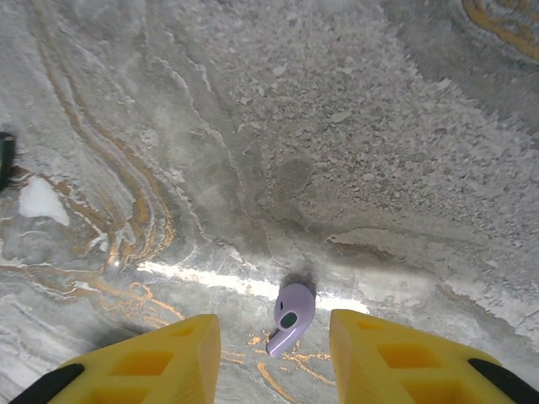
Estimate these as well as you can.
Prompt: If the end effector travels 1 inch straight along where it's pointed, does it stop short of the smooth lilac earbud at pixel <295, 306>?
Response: no

